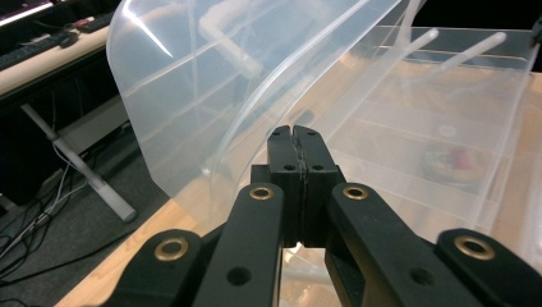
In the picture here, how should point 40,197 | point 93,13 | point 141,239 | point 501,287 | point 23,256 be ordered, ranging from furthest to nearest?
point 40,197 → point 93,13 → point 23,256 → point 141,239 → point 501,287

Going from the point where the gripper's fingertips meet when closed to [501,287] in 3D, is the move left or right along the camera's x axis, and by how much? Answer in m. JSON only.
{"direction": "right", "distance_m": 0.032}

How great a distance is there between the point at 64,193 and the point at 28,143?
0.327 metres

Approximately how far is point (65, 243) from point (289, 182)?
5.281 feet

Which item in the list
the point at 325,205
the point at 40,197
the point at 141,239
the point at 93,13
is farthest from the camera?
the point at 40,197

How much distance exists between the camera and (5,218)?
1512 millimetres

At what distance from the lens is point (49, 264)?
123.1 centimetres

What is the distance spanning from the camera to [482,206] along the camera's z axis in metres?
0.311

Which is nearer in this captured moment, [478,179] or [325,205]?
[325,205]

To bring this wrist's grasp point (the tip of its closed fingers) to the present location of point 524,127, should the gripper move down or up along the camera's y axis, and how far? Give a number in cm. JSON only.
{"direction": "up", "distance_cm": 3.9}

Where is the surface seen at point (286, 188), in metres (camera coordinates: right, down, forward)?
(0.005, 0.011, 0.088)

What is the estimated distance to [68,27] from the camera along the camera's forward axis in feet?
4.057

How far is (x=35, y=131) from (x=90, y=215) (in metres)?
0.576

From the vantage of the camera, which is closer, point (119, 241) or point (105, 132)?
point (119, 241)

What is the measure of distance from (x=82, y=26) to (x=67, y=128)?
49.8cm

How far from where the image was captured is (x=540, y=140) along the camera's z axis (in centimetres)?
36.5

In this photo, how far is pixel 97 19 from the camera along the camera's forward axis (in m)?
1.219

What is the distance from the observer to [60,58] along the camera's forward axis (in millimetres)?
913

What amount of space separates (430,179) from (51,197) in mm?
1899

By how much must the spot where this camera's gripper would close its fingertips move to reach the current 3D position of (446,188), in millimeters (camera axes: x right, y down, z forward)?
(203, 40, 222)

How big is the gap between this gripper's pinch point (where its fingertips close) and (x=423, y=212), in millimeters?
273

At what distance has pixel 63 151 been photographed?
1.306 metres

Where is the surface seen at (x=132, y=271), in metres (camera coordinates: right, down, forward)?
(-0.027, 0.023, 0.054)

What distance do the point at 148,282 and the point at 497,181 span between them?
1.323 ft

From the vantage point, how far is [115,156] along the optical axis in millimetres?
1738

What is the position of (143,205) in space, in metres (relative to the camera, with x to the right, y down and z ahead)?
(-0.636, 0.258, 1.382)

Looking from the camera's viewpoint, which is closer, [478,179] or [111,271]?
[478,179]
